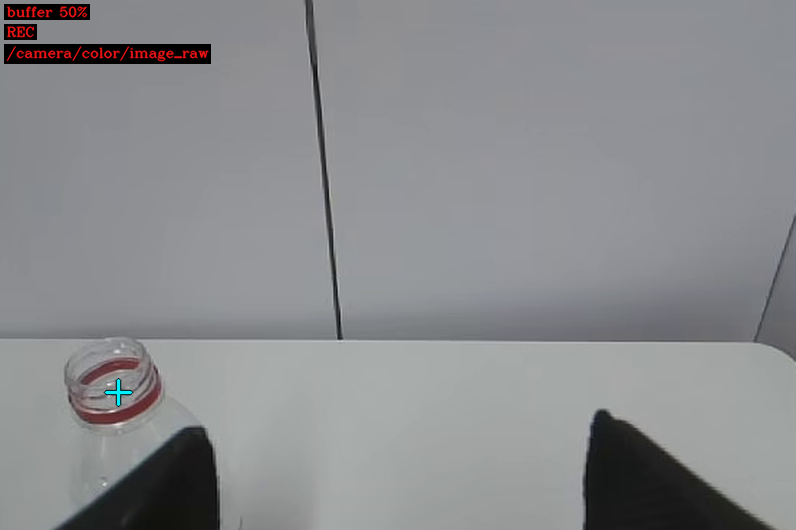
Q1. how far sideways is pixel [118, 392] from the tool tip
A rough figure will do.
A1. Left by 4 inches

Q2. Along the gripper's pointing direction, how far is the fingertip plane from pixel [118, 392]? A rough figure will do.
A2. 5 inches

